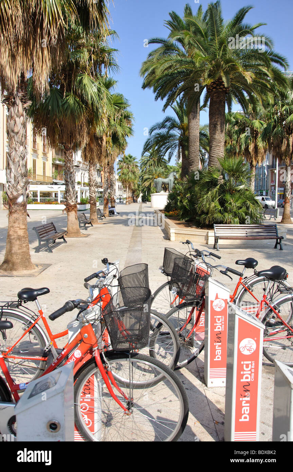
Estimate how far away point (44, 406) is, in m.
1.612
